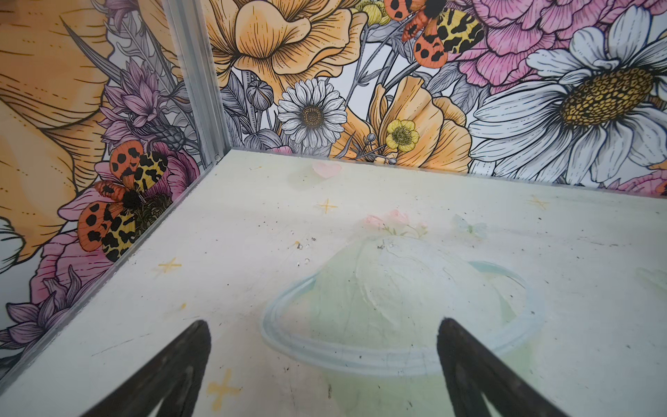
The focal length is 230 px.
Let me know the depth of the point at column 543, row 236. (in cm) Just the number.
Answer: 30.6
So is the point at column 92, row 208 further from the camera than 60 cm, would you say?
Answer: no
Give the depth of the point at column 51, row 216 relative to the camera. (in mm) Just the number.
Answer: 231
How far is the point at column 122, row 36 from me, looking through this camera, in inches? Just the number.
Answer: 11.1
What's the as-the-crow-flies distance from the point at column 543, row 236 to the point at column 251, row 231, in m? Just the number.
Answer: 0.377
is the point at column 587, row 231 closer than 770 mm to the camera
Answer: yes
